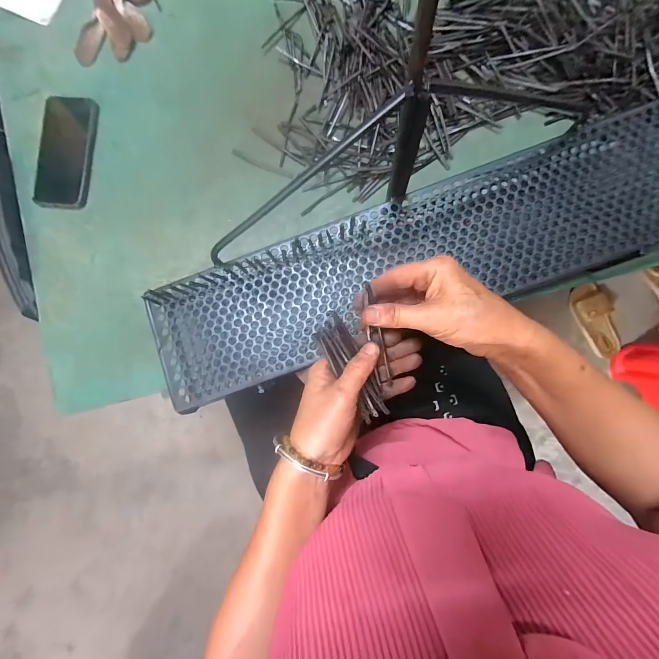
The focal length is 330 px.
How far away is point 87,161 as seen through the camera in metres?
0.47

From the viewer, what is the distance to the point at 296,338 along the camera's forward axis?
1.162 feet

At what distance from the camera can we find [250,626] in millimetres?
274

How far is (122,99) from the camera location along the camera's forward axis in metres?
0.48

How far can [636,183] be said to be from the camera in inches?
13.33

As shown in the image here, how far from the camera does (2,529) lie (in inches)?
42.22

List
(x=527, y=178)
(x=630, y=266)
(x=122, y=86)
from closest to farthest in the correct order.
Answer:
(x=527, y=178) < (x=630, y=266) < (x=122, y=86)

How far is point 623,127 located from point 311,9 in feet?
1.43

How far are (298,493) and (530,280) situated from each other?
12.15 inches

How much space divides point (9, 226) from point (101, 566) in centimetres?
118.8

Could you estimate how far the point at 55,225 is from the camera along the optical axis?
1.577ft

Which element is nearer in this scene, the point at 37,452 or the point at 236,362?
the point at 236,362

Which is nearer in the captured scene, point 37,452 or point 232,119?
point 232,119

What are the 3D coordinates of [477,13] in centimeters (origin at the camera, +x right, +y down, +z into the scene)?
(19.8, -42.4, 43.9)

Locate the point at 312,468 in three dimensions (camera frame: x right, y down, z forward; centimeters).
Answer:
(-1.4, 11.2, 26.2)

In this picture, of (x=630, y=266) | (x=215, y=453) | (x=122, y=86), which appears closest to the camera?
(x=630, y=266)

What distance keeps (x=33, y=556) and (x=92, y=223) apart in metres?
1.31

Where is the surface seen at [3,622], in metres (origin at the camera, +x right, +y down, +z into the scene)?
(-1.103, 0.993, 1.106)

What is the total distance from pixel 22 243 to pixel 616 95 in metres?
0.83

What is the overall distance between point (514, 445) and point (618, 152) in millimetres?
339

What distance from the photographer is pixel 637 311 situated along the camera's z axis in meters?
1.02

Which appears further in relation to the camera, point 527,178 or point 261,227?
point 261,227

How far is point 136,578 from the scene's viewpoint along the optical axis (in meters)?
1.10
